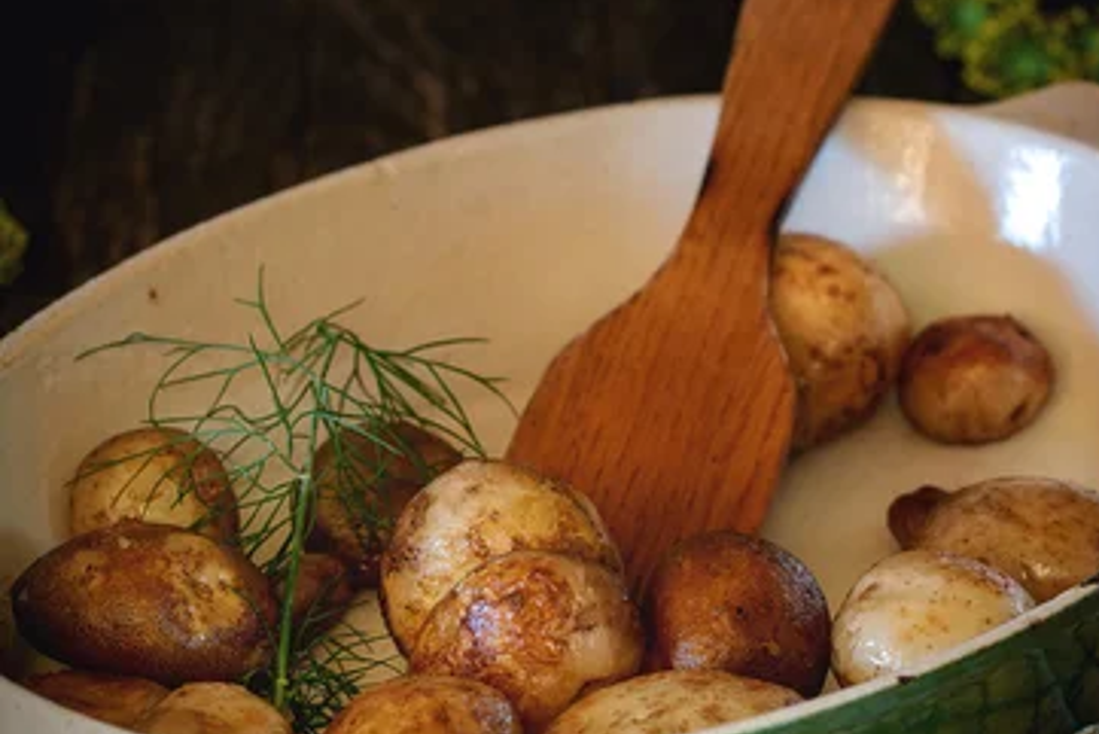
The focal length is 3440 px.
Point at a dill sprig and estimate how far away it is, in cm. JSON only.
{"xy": [284, 443], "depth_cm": 88.4}
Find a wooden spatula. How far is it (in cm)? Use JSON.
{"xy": [704, 309], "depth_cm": 88.9}
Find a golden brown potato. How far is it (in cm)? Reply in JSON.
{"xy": [659, 711], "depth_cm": 73.8}
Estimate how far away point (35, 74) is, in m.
1.143
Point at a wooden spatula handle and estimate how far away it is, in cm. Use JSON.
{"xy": [799, 53], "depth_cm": 92.9}
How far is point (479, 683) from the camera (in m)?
0.755
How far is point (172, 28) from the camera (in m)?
1.169
